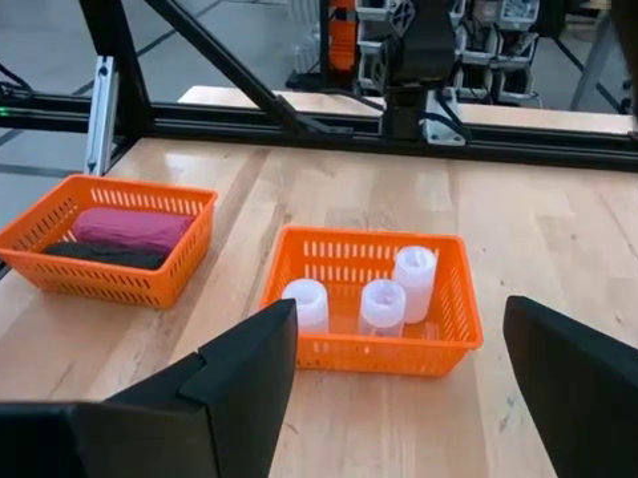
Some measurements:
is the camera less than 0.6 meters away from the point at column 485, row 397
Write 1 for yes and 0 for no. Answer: 1
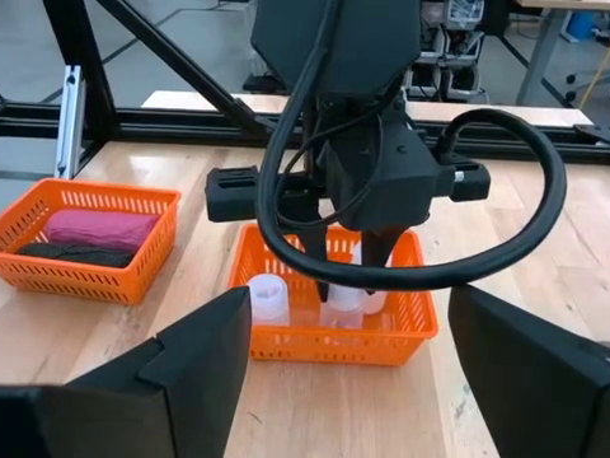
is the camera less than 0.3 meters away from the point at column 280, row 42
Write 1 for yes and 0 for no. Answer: 1
